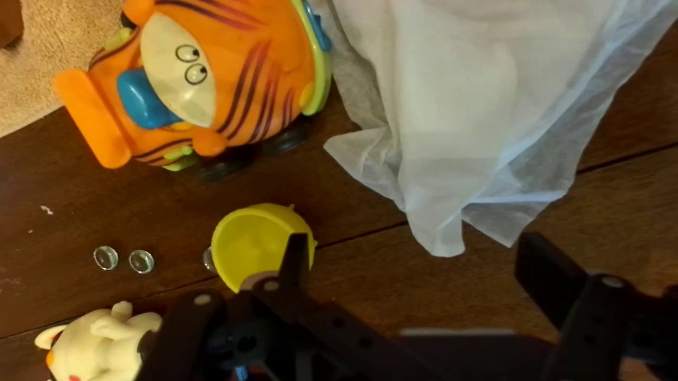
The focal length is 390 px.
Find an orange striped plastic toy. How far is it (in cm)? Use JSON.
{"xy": [239, 69], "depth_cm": 16.5}
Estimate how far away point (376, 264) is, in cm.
24.0
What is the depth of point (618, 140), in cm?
18.4
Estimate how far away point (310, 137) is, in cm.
22.6
